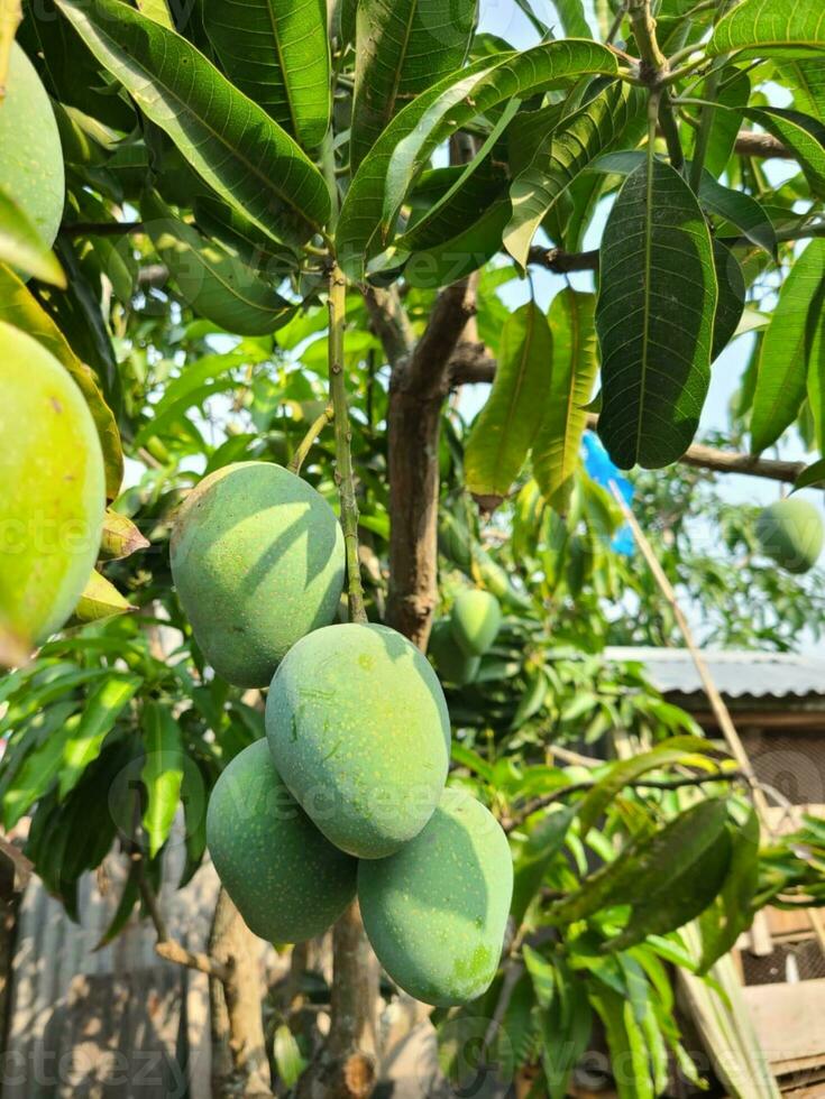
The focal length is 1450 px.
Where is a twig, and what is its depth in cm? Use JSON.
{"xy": [345, 441], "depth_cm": 69.3}
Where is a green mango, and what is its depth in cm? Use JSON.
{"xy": [360, 735], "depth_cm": 63.8}
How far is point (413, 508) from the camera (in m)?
1.083
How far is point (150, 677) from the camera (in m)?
1.382
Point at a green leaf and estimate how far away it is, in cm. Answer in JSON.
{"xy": [654, 319], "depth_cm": 73.3}
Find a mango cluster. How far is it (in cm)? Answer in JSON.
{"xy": [333, 749], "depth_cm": 63.3}
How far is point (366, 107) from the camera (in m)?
0.703
